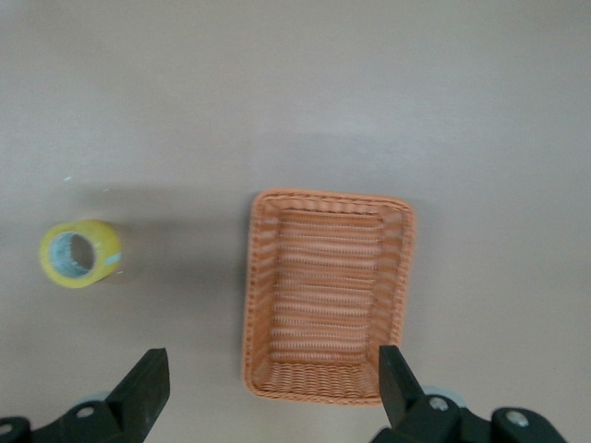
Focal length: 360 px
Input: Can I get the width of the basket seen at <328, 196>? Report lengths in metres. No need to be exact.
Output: 0.25 metres
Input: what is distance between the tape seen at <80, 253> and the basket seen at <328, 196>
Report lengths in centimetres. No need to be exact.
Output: 44 centimetres
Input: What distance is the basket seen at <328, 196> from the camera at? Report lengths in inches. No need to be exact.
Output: 21 inches
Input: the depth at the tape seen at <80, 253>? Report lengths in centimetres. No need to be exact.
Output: 62 centimetres
